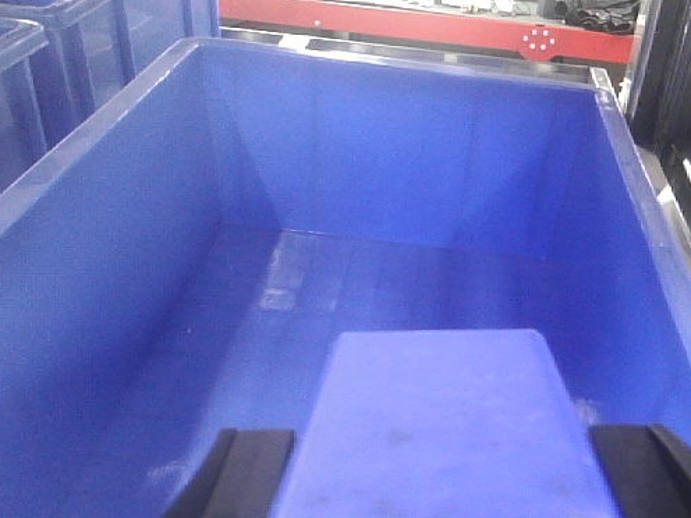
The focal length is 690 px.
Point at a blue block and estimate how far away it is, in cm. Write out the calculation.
Position in the image: (442, 490)
Endpoints: (282, 486), (605, 486)
Span in pixels = 605 - 282 = 323 px
Real span ≈ 3.8 cm
Depth = focal length · real span / span in pixels = 690 · 3.8 / 323 = 8.1 cm
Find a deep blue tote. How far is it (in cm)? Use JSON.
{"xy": [665, 254], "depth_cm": 37.7}
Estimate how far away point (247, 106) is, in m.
0.588
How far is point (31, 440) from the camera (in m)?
0.367
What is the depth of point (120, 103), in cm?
45.5
